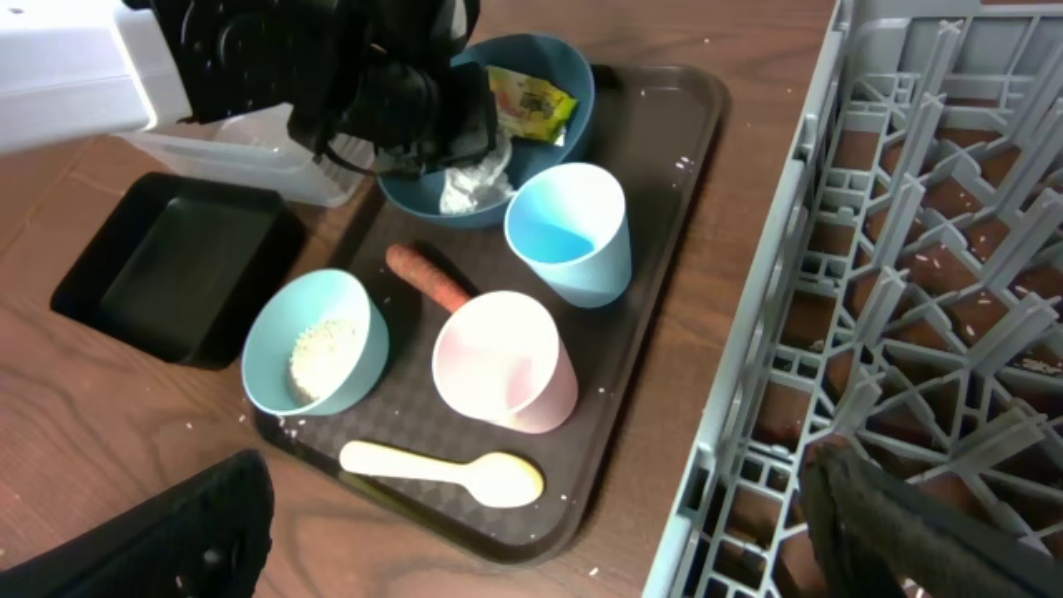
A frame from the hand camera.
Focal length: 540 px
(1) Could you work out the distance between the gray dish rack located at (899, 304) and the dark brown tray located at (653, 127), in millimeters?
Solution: 227 mm
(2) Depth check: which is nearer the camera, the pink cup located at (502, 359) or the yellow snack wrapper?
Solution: The pink cup
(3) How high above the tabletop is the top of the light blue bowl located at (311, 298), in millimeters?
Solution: 48 mm
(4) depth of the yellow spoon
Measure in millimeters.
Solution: 351 mm
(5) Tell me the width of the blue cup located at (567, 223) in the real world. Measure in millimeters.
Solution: 75 mm
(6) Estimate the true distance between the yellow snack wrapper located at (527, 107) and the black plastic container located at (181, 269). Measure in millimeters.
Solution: 422 mm
